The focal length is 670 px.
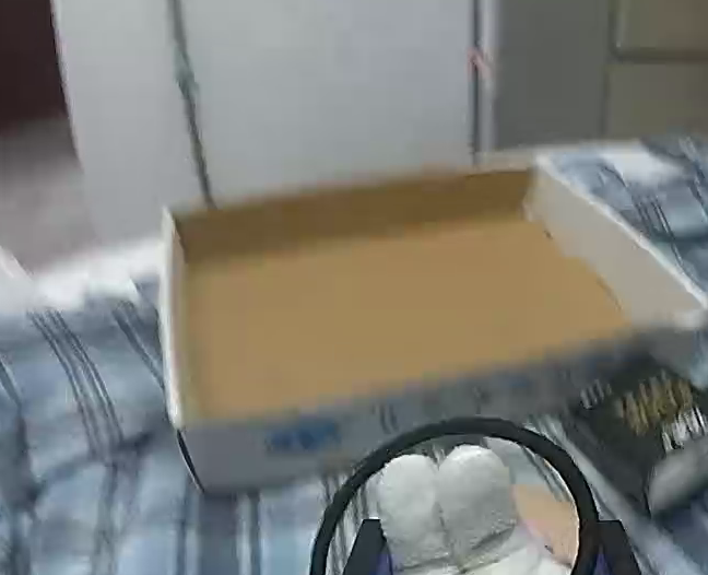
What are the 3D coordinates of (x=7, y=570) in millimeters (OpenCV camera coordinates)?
(-138, 100, 216)

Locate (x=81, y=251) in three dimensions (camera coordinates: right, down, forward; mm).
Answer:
(-957, -141, 2213)

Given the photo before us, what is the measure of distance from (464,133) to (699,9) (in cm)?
66.0

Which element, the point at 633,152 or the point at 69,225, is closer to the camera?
the point at 633,152

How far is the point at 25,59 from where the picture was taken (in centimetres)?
342.5

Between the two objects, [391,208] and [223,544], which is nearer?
[223,544]

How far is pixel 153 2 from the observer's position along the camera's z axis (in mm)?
1229

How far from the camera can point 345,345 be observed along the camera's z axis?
1.099 ft

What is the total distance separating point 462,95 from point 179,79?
2.112ft

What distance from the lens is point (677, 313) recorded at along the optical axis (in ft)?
0.99

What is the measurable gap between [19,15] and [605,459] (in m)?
4.03

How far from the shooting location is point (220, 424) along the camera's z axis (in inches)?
9.37

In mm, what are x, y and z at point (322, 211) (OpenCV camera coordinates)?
(-19, -46, 406)

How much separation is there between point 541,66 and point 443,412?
120.8cm

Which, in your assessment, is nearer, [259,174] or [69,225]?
[259,174]

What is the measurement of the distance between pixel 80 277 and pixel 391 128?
1153 mm

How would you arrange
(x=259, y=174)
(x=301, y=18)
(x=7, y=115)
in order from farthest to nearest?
(x=7, y=115)
(x=259, y=174)
(x=301, y=18)

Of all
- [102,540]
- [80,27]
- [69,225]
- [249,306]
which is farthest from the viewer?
[69,225]

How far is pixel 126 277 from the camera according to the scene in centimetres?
43.1

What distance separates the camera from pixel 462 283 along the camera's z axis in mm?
376

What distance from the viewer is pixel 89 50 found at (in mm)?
1234

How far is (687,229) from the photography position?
413 mm
